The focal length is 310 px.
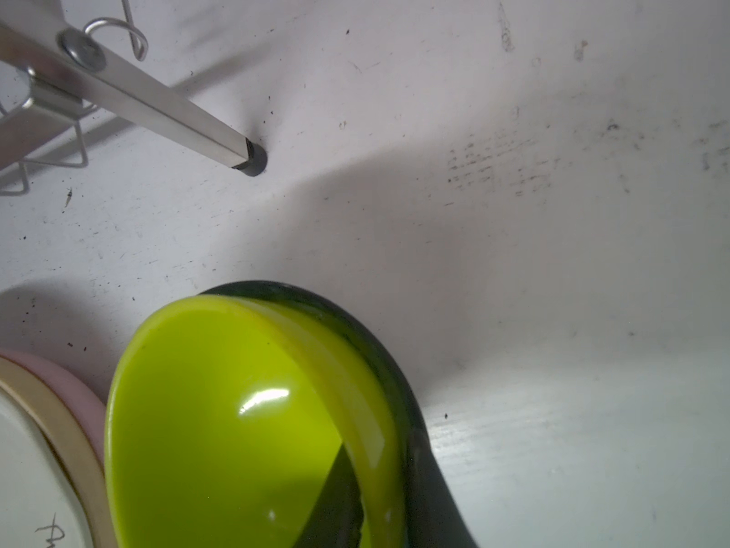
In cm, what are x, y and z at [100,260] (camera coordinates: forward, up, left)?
(20.0, 0.8, 16.1)

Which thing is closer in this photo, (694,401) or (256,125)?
(694,401)

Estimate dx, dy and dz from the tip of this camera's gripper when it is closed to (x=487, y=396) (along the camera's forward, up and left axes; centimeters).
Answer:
(4.6, -0.4, -5.2)

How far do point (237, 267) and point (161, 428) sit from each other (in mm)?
77

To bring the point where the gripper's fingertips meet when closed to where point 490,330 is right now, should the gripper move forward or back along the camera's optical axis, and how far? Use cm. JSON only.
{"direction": "forward", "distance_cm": 4.5}

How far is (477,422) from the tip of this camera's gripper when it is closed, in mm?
70

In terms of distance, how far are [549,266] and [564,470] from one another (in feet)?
0.280

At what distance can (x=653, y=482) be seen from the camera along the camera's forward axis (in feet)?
0.406

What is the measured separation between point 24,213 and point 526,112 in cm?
30.7

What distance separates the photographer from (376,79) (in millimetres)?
150

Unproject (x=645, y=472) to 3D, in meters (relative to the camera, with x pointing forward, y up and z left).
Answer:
(0.124, -0.080, -0.120)

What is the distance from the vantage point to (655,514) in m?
0.124

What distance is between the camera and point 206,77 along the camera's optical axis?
0.176 metres

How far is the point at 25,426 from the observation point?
15.2 cm

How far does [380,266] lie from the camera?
153 millimetres

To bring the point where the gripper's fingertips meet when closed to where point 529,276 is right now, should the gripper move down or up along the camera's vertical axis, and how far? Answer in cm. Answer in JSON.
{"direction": "up", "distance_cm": 4.8}

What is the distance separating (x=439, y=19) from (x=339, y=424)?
0.166 m

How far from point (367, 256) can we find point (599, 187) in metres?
0.107

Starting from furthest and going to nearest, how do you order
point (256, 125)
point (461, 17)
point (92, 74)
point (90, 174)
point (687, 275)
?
point (90, 174)
point (256, 125)
point (461, 17)
point (687, 275)
point (92, 74)

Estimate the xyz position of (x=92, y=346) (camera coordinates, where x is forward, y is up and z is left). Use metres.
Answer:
(0.203, -0.042, 0.168)

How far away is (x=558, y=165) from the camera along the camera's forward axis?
13.0 cm

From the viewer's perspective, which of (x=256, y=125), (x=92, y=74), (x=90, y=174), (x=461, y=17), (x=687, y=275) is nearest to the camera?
(x=92, y=74)

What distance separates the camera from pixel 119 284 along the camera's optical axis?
0.197m

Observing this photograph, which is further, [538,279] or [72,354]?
[72,354]

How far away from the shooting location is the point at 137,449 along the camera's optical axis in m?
0.122

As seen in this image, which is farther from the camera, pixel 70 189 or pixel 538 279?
pixel 70 189
